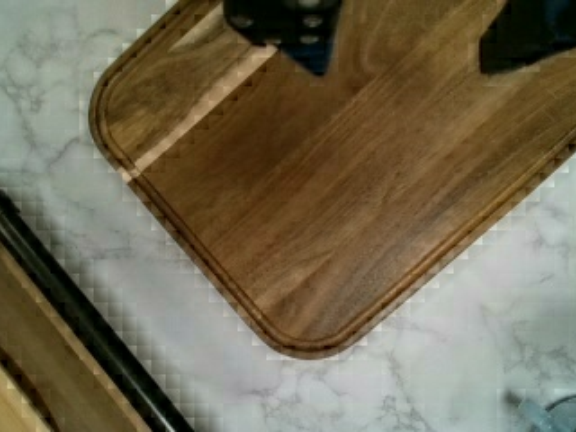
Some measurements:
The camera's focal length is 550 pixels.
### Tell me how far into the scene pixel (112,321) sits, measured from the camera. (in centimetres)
47.8cm.

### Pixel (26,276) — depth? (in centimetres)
45.0cm.

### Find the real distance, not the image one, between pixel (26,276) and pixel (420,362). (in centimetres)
32.4cm.

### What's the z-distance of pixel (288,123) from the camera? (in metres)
0.457m.

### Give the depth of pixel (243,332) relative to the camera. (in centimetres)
46.4cm.

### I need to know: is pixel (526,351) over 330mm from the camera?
Yes.

